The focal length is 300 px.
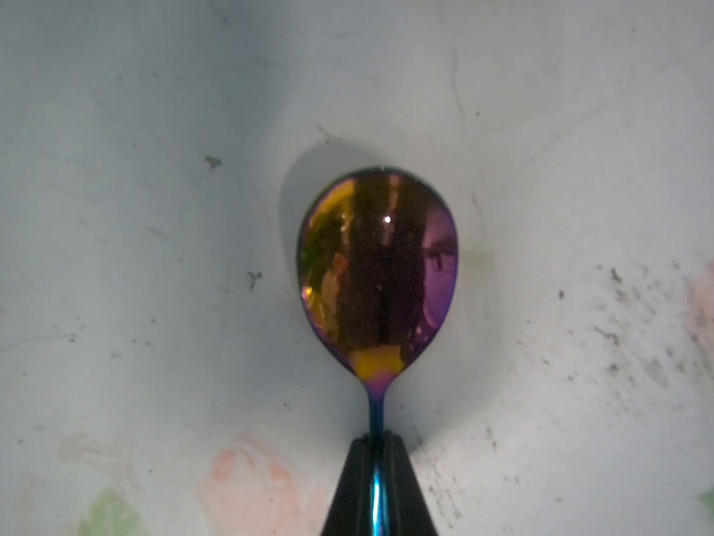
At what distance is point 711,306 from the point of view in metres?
0.077

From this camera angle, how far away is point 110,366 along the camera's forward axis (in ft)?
0.326

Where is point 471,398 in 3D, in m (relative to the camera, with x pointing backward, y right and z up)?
(-0.089, 0.034, -0.037)

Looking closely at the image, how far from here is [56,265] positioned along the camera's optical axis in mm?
95

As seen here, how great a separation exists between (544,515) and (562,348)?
2.11 inches

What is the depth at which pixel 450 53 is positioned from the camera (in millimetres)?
74

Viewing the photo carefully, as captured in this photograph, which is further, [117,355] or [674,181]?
[117,355]

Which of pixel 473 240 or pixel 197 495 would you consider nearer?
pixel 473 240

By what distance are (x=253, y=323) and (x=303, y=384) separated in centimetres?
2.3

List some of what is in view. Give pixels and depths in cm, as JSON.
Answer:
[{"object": "iridescent spoon", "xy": [377, 265], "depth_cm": 7.7}]

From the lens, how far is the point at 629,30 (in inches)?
2.72

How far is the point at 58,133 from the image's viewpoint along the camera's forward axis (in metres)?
0.088

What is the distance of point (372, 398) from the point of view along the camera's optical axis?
0.086m

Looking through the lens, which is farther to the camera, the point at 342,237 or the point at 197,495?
the point at 197,495

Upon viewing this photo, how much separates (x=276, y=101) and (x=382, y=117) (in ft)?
0.092

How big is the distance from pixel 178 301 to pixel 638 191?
0.130 meters

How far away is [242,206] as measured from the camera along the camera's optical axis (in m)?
0.086

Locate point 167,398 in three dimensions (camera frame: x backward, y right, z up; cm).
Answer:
(-9.9, -6.1, -3.9)
